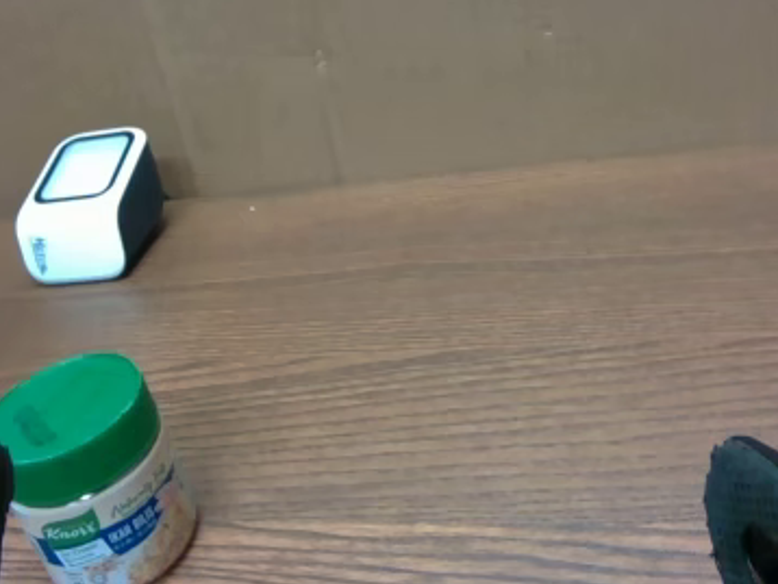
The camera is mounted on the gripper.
Q1. Tell me the along-axis distance from the gripper's tips to the jar.
A. 129 millimetres
B. 214 millimetres
A1. A

Q2. Tell me the along-axis distance from the gripper's tips to the green lid.
A. 411 millimetres
B. 146 millimetres
C. 291 millimetres
D. 206 millimetres
A2. B

Q3. Distance and direction, both horizontal and vertical, from the gripper's aim to the jar?
A. right: 106 millimetres / down: 152 millimetres
B. left: 106 millimetres / up: 152 millimetres
C. right: 106 millimetres / up: 152 millimetres
D. left: 106 millimetres / down: 152 millimetres
A3. D

